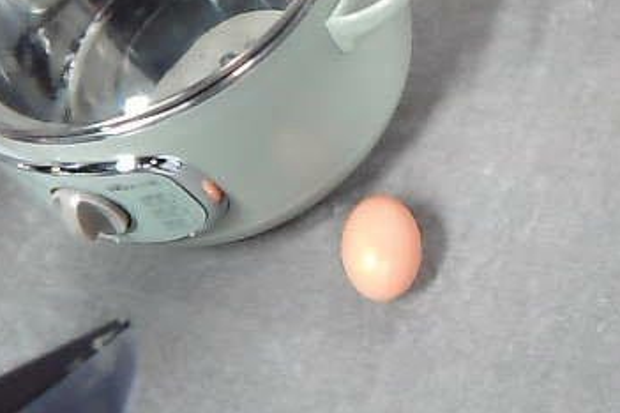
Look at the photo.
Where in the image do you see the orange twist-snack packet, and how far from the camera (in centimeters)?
This image doesn't seem to have an orange twist-snack packet in it.

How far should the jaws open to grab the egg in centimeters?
around 4.4 cm

